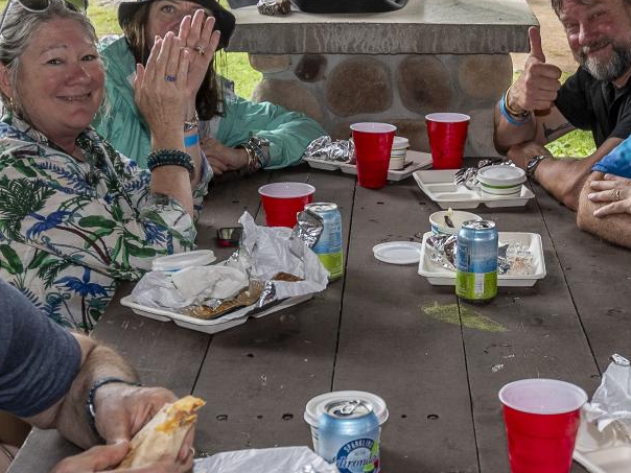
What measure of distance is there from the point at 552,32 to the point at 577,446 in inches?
389

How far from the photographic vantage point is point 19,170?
9.44 ft

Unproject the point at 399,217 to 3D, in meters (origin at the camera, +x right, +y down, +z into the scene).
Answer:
(0.27, -0.06, 3.52)

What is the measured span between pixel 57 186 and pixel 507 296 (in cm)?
116

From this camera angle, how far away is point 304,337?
8.51 ft

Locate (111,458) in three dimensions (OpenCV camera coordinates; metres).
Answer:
(-0.32, 0.35, 1.79)

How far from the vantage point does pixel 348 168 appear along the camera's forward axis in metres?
4.03

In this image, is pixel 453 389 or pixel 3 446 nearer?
pixel 453 389

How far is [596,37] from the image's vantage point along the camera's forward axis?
4082mm

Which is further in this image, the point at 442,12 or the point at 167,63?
the point at 442,12

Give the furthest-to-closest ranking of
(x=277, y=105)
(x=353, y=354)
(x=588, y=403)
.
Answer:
(x=277, y=105)
(x=353, y=354)
(x=588, y=403)

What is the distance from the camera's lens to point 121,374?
223 cm

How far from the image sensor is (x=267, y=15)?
4788 millimetres

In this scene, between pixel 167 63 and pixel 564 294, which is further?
pixel 167 63

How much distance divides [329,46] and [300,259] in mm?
2025

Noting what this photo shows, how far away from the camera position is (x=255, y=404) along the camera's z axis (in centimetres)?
225

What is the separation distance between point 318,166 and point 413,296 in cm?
135

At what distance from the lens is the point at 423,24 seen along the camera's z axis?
4.62 meters

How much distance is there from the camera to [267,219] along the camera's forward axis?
11.0ft

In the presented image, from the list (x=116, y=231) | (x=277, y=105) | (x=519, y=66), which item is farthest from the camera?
(x=519, y=66)

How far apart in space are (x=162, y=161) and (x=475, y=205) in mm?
1010

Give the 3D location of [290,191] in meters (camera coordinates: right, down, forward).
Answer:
(-0.07, -0.13, 3.32)

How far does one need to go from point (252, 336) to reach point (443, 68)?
2.47 m
